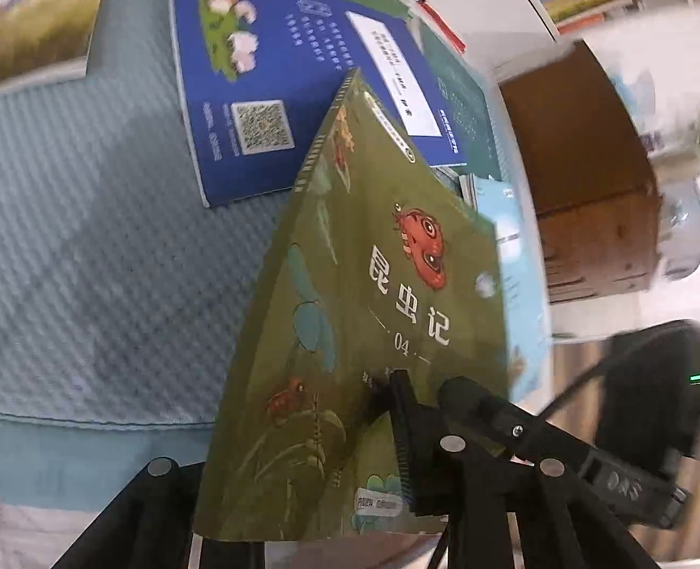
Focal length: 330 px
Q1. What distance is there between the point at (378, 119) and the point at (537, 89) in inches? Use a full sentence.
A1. The real-world distance between the point at (378, 119) and the point at (537, 89) is approximately 24.5 in.

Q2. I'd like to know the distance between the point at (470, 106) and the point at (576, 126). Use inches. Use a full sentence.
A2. The 3D distance between the point at (470, 106) and the point at (576, 126) comes to 13.2 in.

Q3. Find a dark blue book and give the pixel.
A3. (272, 99)

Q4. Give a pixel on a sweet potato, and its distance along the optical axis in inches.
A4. I don't see any sweet potato in this image.

